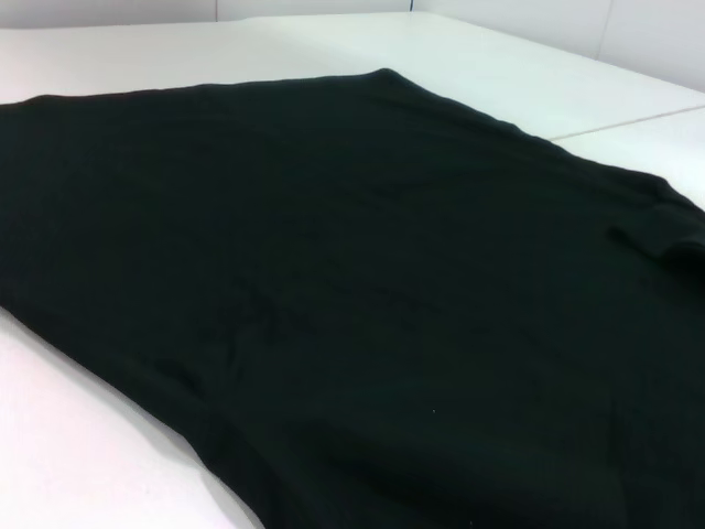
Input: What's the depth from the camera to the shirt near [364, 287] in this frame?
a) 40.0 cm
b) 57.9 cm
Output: a
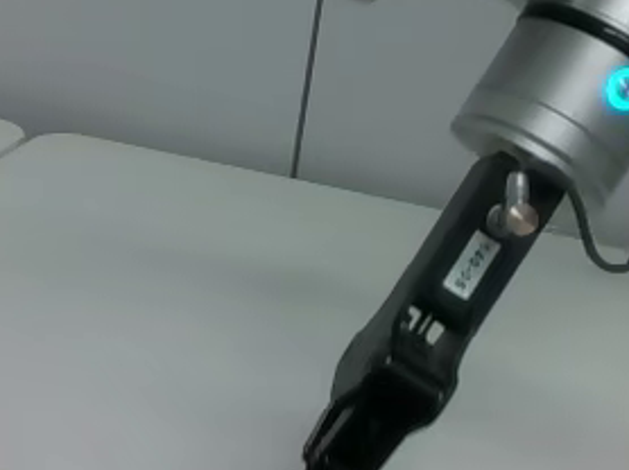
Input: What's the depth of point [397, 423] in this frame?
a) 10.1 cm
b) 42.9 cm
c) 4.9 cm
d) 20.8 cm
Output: b
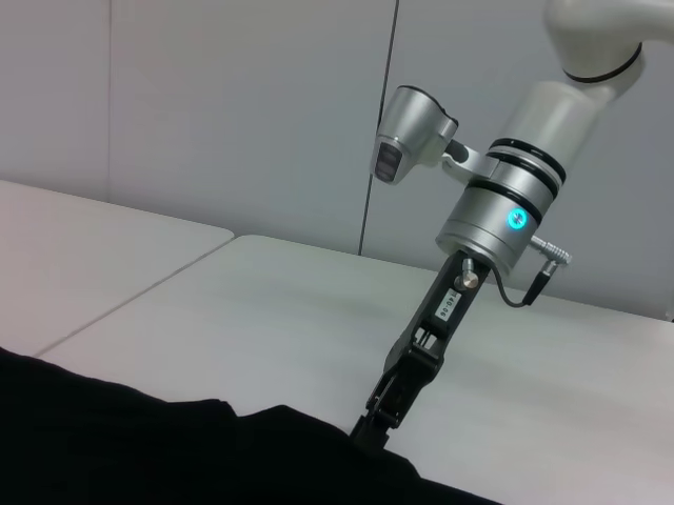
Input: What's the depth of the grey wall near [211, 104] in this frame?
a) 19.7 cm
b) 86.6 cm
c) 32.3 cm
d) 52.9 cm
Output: b
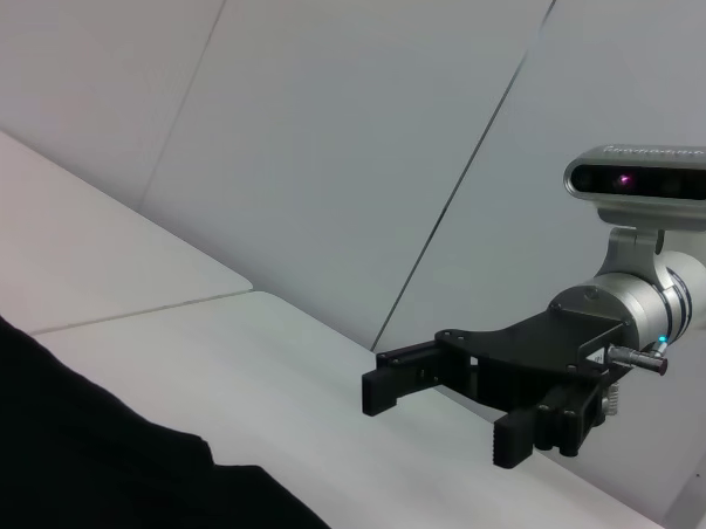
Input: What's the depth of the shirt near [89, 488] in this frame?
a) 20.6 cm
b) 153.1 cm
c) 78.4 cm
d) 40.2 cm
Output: d
